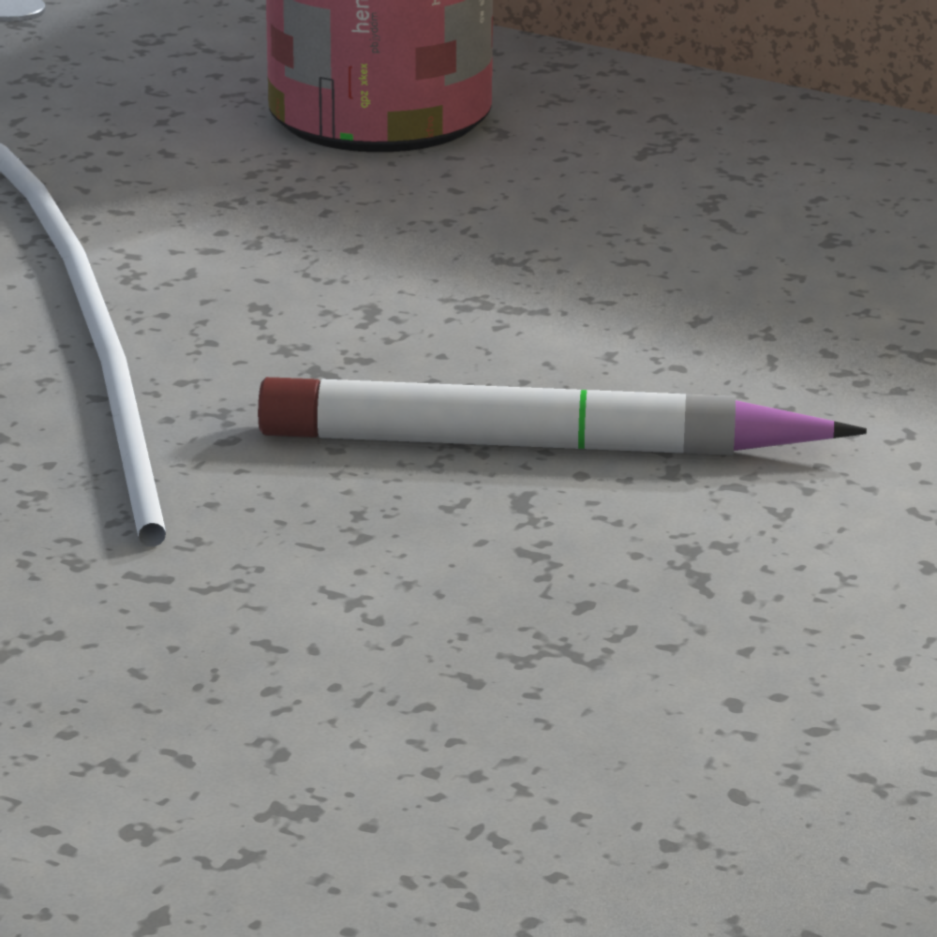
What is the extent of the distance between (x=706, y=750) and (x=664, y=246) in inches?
9.94

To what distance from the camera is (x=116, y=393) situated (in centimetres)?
73.8

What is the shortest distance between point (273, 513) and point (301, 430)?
0.035 meters

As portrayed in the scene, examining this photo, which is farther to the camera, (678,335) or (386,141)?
(386,141)

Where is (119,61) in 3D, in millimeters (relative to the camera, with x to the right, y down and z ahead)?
(-108, -126, 962)

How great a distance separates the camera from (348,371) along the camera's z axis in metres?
0.763

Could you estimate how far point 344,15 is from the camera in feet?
2.864

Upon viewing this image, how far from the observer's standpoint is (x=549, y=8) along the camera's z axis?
0.982m

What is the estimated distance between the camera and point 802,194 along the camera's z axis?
869mm

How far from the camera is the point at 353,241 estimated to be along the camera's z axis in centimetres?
83.6

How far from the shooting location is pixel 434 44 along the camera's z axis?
34.65 inches

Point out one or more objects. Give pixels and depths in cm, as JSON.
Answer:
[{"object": "marker", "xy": [531, 417], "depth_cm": 71.9}]

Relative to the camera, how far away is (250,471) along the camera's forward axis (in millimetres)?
715

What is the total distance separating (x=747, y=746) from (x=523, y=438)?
0.133m

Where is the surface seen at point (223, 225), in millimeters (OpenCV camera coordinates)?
(-67, -66, 845)

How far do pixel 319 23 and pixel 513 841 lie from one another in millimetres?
359

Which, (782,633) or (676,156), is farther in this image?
(676,156)

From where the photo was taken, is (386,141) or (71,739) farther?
(386,141)
